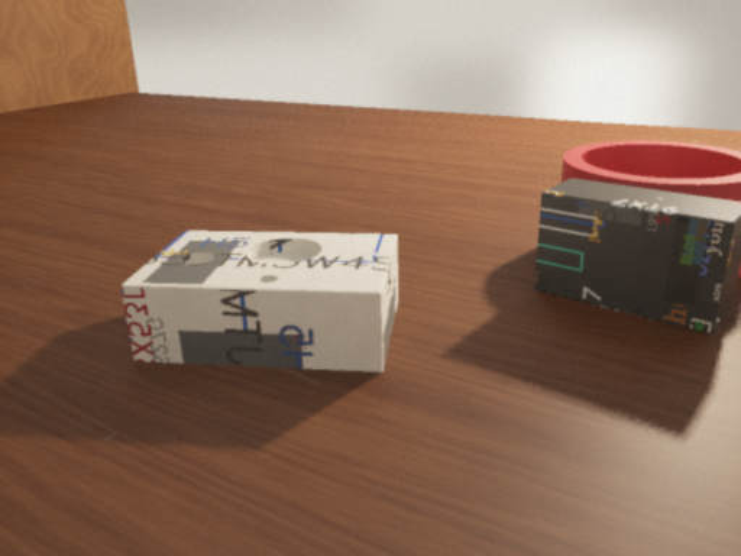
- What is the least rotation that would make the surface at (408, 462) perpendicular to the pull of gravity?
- 0 deg
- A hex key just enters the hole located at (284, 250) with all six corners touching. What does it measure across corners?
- 3 cm
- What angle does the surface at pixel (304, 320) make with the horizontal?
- 90 deg
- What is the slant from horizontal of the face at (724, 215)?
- 2 deg
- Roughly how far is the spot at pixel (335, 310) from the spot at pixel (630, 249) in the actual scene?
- 13 cm
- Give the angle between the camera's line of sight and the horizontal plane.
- 23 deg
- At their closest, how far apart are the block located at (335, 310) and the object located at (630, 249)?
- 6 cm
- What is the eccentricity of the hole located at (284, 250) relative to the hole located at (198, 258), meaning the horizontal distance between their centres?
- 3 cm
